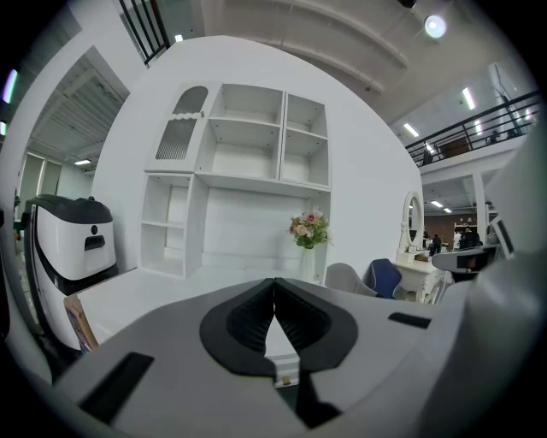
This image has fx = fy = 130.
The range from the camera to the surface at 375,191 is 102.7 centimetres.
Measured from the camera, the surface at 311,107 is 71.5 centimetres away.
The surface at 239,251 sits 79.9 centimetres from the camera.
Subtracting the depth of the surface at 303,218 from that of the surface at 314,154 gives 32.5 centimetres.
Along the camera's viewing axis, the surface at 269,143 is 76.9 centimetres out.
The surface at 256,120 appears at a camera distance of 83.1 centimetres.
The estimated distance from the surface at 311,107 to the surface at 303,218 is 80.6 centimetres.
In the real scene, the surface at 314,154 and the surface at 269,143 are separated by 31.7 centimetres, point to point.
